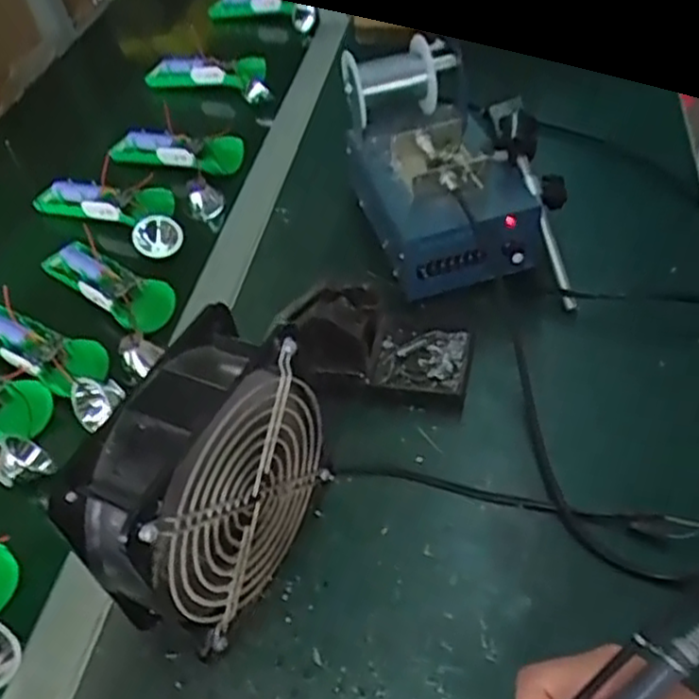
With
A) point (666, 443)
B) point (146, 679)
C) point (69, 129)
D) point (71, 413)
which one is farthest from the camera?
point (69, 129)

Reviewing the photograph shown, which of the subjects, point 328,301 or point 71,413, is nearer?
point 328,301

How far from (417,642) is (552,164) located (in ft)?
0.98

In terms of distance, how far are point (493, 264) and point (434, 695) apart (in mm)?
287

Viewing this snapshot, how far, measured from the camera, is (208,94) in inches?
27.41

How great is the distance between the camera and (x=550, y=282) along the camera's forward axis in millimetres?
520

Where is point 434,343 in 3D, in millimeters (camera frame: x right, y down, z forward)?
(61, -4, 523)

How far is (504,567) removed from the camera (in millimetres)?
428

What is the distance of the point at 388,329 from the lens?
0.53 metres

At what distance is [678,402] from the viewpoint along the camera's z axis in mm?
627

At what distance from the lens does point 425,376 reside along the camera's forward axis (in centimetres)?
51.2

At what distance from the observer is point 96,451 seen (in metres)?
0.34

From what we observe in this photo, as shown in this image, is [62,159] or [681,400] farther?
[62,159]

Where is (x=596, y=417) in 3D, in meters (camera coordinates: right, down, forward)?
(0.226, 0.063, 0.673)

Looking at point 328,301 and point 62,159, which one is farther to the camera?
point 62,159

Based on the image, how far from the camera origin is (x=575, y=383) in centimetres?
62.7

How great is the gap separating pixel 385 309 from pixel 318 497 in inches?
5.72

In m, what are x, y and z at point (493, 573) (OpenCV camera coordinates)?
(0.083, 0.130, 0.425)

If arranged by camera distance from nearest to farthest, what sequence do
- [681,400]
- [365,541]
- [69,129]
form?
[365,541] < [681,400] < [69,129]

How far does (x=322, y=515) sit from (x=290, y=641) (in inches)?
3.16

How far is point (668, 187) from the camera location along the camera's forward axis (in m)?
0.50

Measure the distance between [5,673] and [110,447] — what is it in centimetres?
17.8

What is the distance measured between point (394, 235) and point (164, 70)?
0.32 m
